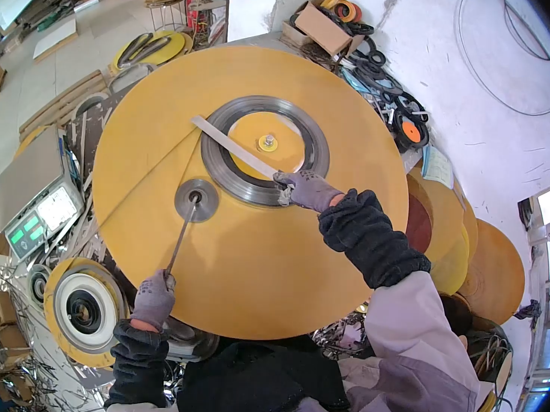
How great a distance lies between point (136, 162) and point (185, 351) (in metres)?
0.505

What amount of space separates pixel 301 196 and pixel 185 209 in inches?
10.51

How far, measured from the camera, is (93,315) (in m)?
0.383

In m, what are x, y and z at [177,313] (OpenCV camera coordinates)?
(-0.247, 0.282, 0.517)

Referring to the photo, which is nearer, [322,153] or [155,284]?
[155,284]

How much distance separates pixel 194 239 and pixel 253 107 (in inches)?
16.02

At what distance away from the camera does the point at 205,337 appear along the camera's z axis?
1.546 feet

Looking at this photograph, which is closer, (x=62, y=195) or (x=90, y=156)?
(x=62, y=195)

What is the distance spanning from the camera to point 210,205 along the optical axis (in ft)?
1.717

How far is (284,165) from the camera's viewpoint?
1.900ft

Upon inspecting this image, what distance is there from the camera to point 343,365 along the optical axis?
0.315 m

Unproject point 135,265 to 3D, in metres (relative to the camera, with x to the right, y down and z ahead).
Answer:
(-0.325, 0.142, 0.460)

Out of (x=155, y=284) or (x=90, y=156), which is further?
(x=90, y=156)

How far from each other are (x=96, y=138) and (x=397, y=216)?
996 mm

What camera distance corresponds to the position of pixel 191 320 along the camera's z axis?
1.684ft

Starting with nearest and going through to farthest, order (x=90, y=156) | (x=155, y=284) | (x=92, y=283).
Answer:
1. (x=155, y=284)
2. (x=92, y=283)
3. (x=90, y=156)

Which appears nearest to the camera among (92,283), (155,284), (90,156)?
(155,284)

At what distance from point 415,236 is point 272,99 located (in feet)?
3.683

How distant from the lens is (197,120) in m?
0.583

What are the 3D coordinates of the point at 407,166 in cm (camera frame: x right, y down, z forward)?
(53.9, -16.0, 81.6)

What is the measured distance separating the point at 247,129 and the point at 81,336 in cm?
71.9

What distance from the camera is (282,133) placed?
24.62 inches

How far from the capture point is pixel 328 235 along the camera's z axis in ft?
1.283
